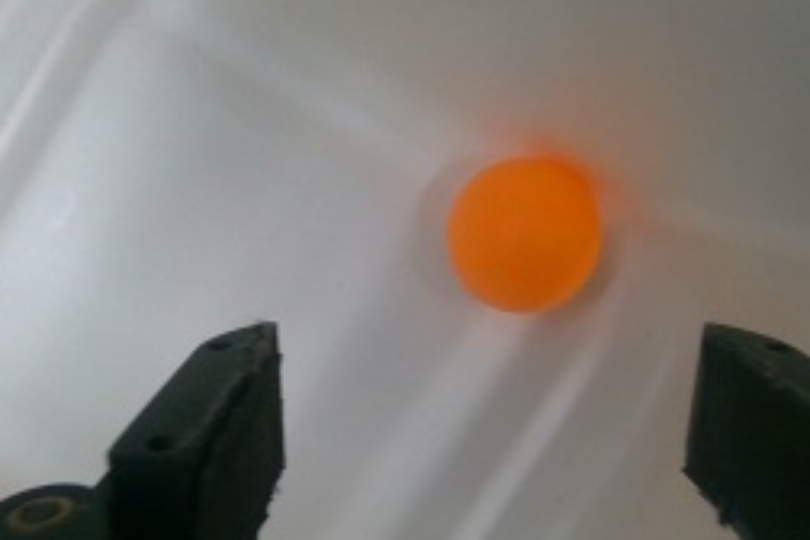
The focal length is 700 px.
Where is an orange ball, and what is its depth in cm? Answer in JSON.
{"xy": [525, 226], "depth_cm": 17.8}
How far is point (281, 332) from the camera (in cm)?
21.4
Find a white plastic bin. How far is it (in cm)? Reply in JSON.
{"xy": [114, 149], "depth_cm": 21.3}
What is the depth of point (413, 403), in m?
0.212
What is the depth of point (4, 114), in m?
0.211
